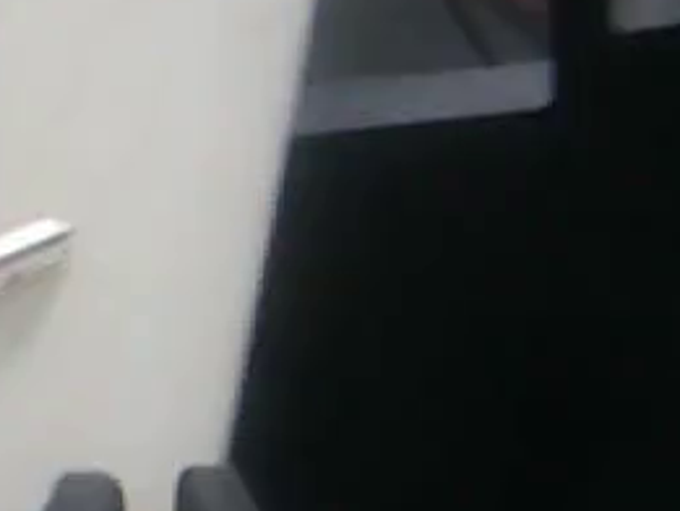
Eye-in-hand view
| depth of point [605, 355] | 18 cm |
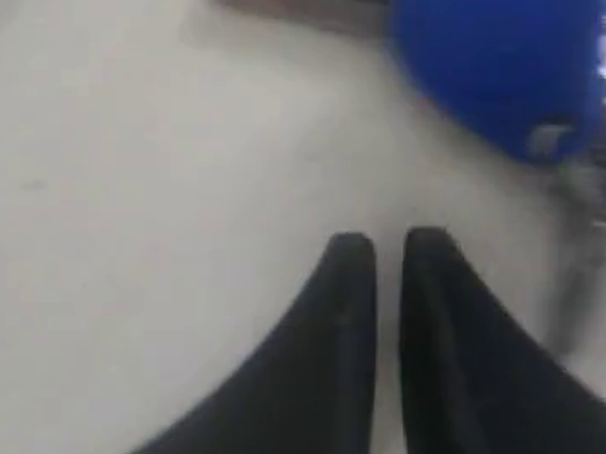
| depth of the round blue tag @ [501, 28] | 12 cm |
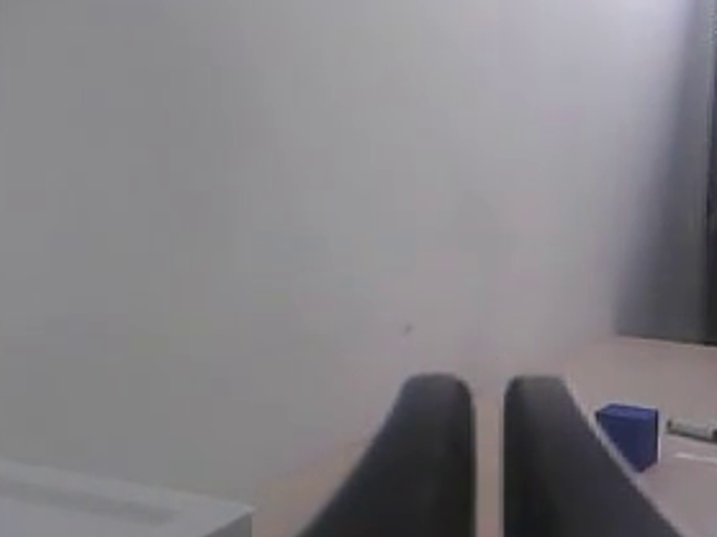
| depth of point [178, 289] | 109 cm |
